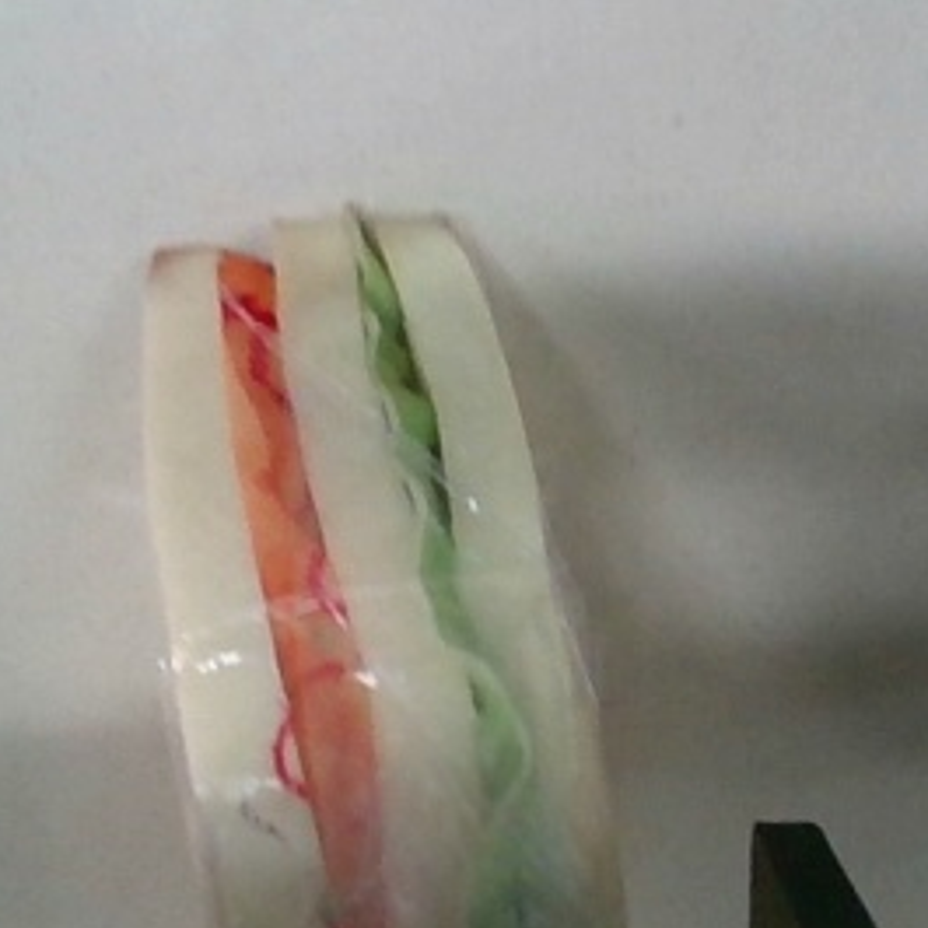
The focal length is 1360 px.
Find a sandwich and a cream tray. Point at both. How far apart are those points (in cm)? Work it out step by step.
Sandwich: at (386, 688), depth ≈ 14.2 cm
Cream tray: at (894, 19), depth ≈ 19.6 cm
Offset across the image ≈ 10.9 cm
Depth offset = 19.6 - 14.2 = 5.4 cm
Straight-line distance = sqrt(offset across the image^2 + depth offset^2) = sqrt(10.9^2 + 5.4^2) = 12.2 cm
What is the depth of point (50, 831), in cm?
22.7
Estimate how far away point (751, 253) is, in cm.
20.4
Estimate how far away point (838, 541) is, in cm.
21.1
